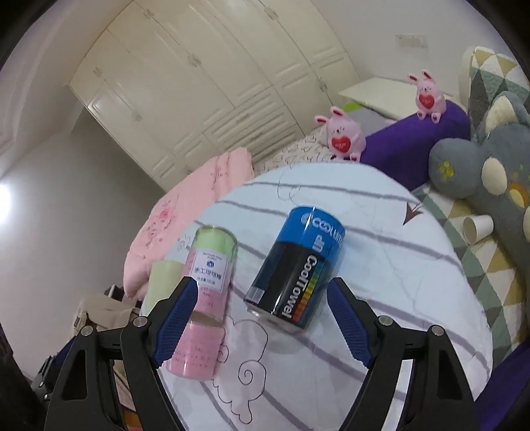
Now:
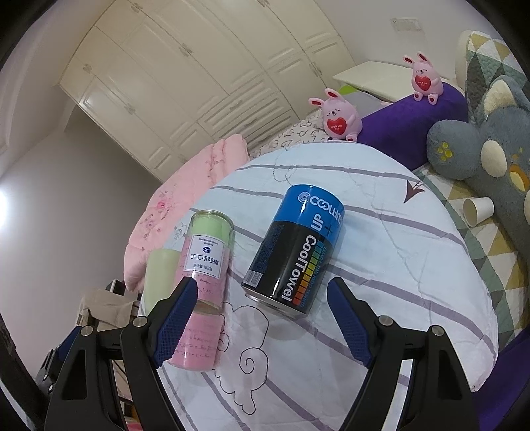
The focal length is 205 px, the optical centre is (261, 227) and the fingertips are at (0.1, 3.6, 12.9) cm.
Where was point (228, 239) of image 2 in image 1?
[231, 254]
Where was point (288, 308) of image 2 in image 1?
[288, 323]
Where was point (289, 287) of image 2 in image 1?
[289, 304]
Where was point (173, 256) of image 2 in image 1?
[177, 268]
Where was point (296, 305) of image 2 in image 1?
[295, 321]
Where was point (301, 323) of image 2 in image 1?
[300, 338]
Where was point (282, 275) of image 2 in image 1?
[283, 292]
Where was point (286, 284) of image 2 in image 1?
[286, 301]
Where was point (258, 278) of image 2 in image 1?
[260, 295]
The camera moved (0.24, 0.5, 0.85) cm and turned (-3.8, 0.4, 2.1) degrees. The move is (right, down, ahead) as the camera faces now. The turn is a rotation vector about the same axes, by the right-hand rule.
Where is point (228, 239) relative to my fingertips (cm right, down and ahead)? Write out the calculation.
Same point in image 1: (231, 254)
Lens distortion: small
Corrected for the turn = (231, 254) rotated by (3.8, -0.4, -2.1) degrees = (230, 241)
Shift in x = 230 - 228 = 2 px, too small to triangulate
Depth ≈ 28.4 cm
Right of the camera = (x - centre x) · depth / focal length = (228 - 261) · 28.4 / 205 = -4.6 cm
Down from the camera = (y - centre y) · depth / focal length = (239 - 227) · 28.4 / 205 = 1.7 cm
Offset = (right, down, depth) - fingertips = (-4.6, 1.7, 28.4) - (0.1, 3.6, 12.9) = (-4.7, -1.9, 15.5) cm
Between the fingers? no
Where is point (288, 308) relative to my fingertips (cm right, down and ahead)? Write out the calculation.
Same point in image 1: (288, 323)
Lens distortion: small
Corrected for the turn = (288, 323) rotated by (3.8, -0.4, -2.1) degrees = (289, 306)
Shift in y = 306 - 308 = -2 px, too small to triangulate
Depth ≈ 15.0 cm
Right of the camera ≈ 2.1 cm
Down from the camera ≈ 6.3 cm
Offset = (right, down, depth) - fingertips = (2.1, 6.3, 15.0) - (0.1, 3.6, 12.9) = (2.0, 2.7, 2.1) cm
Between the fingers? no
